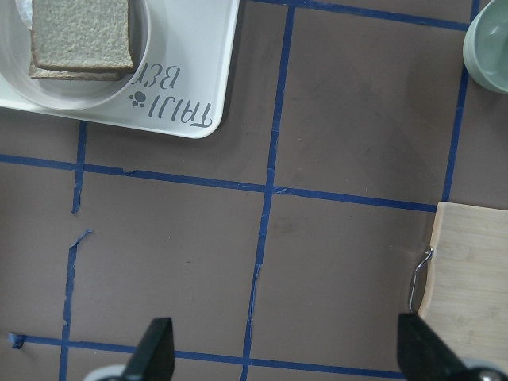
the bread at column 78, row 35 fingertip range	40.8 centimetres.
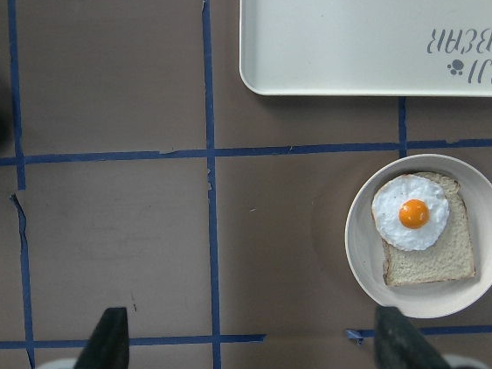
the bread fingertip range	43.3 centimetres.
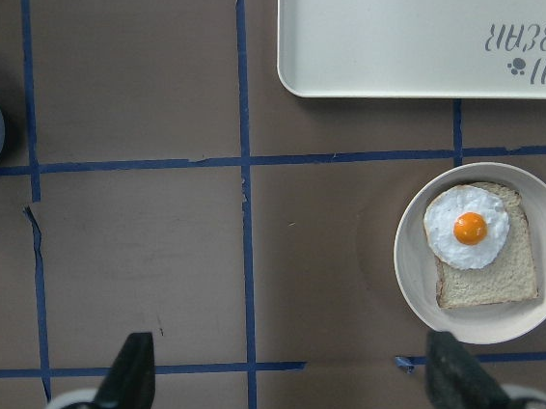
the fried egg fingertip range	38.4 centimetres.
